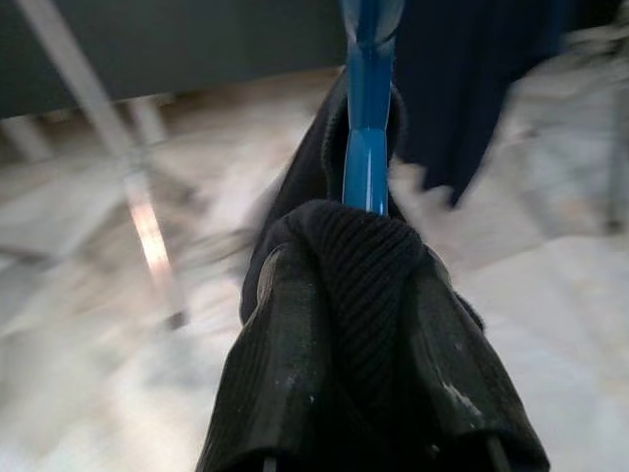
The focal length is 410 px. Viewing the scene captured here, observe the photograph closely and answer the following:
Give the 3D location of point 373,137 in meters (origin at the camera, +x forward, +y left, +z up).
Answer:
(0.106, -0.016, 0.026)

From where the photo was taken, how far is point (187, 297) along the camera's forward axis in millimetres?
937

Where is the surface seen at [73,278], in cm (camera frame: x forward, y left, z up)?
(99.3, 59.1, -10.5)

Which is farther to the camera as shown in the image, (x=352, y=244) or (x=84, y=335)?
(x=84, y=335)

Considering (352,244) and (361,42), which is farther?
(361,42)

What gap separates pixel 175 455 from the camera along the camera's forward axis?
74.6cm

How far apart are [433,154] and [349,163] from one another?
828mm

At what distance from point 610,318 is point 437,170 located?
47.6cm

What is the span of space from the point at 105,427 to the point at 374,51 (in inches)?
35.73

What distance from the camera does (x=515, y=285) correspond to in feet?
2.903

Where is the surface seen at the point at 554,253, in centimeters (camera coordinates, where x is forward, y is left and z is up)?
(92.6, -55.9, -4.1)

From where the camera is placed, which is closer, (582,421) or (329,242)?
(329,242)

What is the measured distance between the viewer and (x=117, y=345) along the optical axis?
0.873m

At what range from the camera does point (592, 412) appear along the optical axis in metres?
0.751

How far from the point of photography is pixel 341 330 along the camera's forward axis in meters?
0.062

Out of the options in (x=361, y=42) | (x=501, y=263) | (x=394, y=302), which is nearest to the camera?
(x=394, y=302)

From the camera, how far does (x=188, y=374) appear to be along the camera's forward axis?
82.7 cm

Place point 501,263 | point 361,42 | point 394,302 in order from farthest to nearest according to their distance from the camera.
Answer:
point 501,263
point 361,42
point 394,302

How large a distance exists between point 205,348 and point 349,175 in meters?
0.830

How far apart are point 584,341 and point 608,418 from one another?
0.142 m

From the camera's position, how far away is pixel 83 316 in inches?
36.22

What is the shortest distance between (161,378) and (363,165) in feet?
2.801

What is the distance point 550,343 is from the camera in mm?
812
